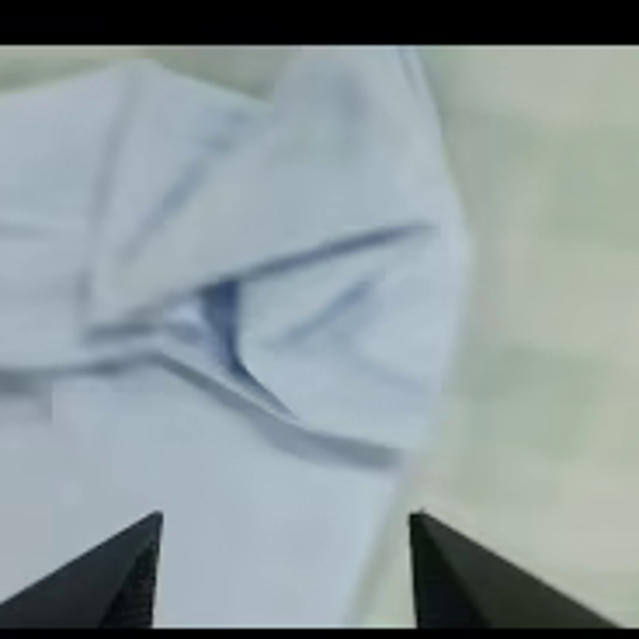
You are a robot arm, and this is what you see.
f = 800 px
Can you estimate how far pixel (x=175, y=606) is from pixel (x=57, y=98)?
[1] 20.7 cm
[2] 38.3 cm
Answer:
[1] 20.7 cm
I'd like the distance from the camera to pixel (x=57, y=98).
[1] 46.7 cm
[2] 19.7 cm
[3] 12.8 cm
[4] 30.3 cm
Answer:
[4] 30.3 cm
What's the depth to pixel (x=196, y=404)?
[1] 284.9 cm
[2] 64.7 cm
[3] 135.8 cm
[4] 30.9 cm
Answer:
[4] 30.9 cm
